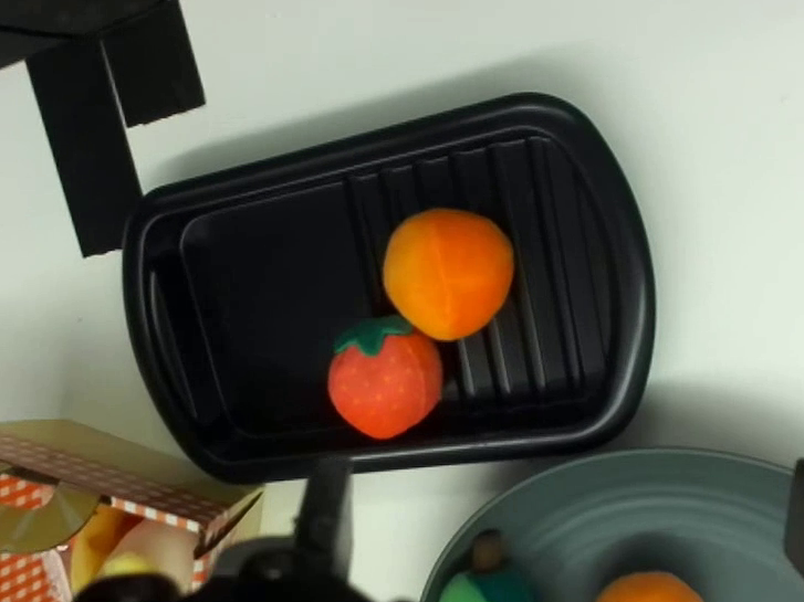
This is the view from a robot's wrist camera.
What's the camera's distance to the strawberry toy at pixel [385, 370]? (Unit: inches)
I'd say 13.6 inches.
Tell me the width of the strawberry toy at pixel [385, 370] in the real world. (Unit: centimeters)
About 5.2 centimeters across.
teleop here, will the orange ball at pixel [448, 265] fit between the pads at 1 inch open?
No
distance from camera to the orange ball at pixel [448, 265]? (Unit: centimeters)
Roughly 32.9 centimeters from the viewpoint.
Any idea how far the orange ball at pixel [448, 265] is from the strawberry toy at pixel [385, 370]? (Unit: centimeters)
About 5.3 centimeters apart.
